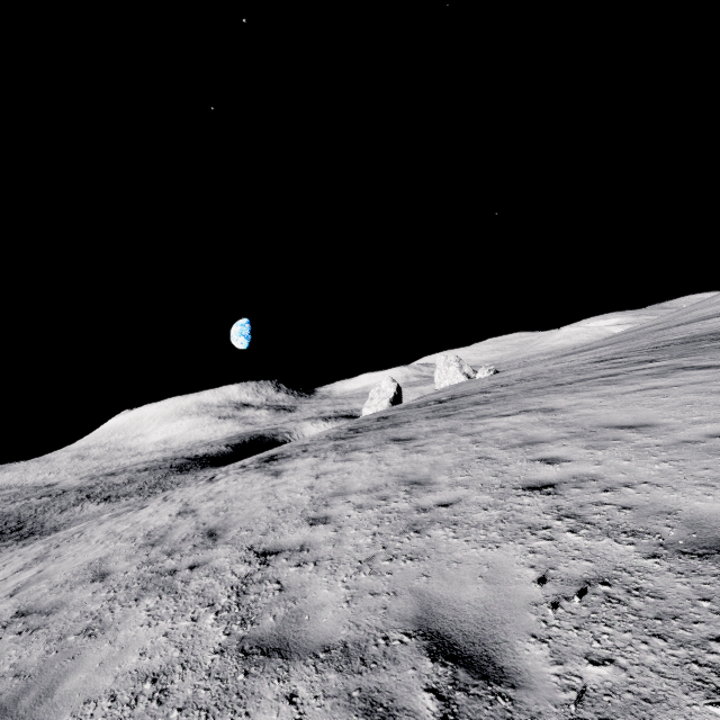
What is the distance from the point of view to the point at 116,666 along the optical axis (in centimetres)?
370

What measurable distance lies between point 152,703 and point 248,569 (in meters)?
2.06

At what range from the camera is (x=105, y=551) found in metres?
8.19

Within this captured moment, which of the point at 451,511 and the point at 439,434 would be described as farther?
the point at 439,434

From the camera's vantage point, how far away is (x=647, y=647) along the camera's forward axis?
2395 mm

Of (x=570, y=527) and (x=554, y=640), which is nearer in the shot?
(x=554, y=640)

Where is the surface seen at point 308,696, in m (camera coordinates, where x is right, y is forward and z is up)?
(-0.38, 2.70, -2.53)

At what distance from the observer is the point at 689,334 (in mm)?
18812

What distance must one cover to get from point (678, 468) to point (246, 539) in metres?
6.55

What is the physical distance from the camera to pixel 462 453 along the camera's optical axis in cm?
780

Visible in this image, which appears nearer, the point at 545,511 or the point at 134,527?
the point at 545,511

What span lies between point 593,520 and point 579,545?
52cm

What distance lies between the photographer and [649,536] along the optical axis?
3.51 m

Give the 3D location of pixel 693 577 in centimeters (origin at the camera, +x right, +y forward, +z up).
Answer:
(267, 288, -174)

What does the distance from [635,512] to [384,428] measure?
11237mm

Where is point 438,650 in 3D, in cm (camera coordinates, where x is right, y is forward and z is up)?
(61, 282, -228)

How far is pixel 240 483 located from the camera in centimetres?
1184

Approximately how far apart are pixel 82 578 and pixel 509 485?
25.8 ft

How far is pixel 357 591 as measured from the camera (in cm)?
389

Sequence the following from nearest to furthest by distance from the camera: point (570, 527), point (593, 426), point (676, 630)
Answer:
point (676, 630)
point (570, 527)
point (593, 426)

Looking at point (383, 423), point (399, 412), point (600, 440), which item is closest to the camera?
point (600, 440)

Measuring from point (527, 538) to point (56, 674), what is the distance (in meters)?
5.31

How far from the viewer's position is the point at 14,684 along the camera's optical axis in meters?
3.86
